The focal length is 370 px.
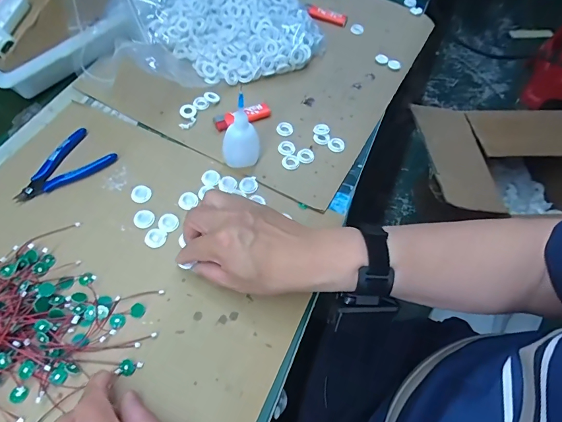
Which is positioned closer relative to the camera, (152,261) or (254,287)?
(254,287)

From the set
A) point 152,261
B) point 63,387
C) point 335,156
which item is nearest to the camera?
point 63,387

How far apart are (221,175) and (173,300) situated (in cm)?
16.8

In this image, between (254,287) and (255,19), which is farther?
(255,19)

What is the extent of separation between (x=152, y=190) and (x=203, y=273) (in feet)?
0.456

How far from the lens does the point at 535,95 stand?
1.658 metres

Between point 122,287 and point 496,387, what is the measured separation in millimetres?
359

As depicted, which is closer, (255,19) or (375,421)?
(375,421)

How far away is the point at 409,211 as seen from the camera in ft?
4.391

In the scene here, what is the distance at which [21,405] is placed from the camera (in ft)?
1.077

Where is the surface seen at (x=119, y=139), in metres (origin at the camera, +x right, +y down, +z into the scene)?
(-0.216, -0.096, 0.491)

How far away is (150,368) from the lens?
1.160ft

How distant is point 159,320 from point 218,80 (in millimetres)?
359

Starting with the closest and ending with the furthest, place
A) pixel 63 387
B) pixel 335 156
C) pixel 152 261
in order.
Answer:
pixel 63 387
pixel 152 261
pixel 335 156

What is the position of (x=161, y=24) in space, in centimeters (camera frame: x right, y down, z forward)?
(-19.1, -29.9, 58.6)

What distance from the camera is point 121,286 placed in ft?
1.280

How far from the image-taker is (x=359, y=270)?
343 millimetres

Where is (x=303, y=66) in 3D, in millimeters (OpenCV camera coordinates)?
(35, -231, 584)

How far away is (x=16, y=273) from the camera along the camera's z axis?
38.3 centimetres

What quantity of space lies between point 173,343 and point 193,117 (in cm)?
30.4

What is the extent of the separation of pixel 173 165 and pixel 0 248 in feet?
0.689

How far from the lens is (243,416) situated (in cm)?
34.2

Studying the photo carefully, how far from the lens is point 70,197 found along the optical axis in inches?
17.27
